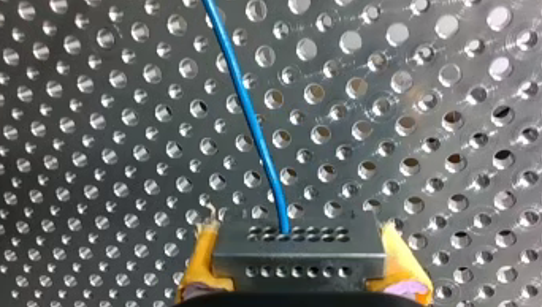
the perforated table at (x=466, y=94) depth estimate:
20.5 cm
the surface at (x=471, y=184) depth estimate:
21.8 cm
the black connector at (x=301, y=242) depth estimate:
11.7 cm
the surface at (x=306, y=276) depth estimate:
11.3 cm
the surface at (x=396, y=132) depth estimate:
21.9 cm
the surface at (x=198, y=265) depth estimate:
11.9 cm
